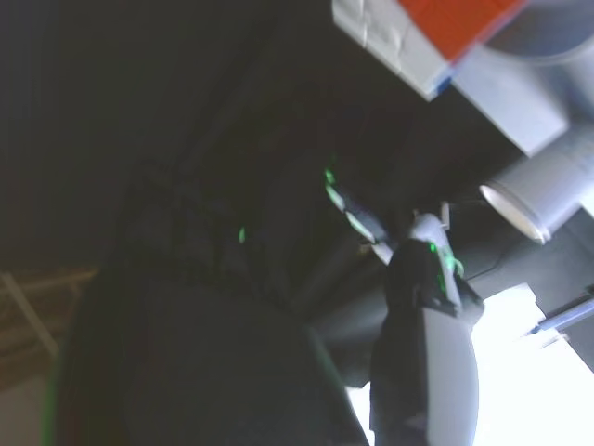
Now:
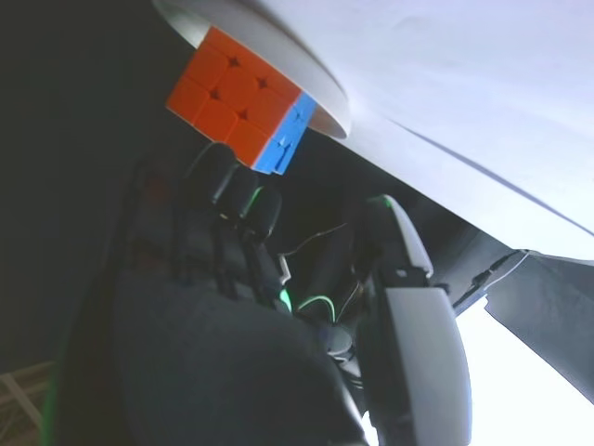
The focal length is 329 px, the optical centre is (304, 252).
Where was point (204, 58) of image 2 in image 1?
out of view
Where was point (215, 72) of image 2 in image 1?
out of view
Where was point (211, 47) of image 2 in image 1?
out of view
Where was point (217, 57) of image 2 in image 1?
out of view
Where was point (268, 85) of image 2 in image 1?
out of view
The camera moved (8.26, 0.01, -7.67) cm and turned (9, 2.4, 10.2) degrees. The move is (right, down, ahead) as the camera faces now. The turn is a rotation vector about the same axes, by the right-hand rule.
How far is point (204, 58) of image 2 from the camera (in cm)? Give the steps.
Match in image 1: out of view, so can't triangulate
Depth ~ 22.0 cm
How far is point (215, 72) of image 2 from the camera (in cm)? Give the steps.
Match in image 1: out of view, so can't triangulate
Depth ~ 22.2 cm
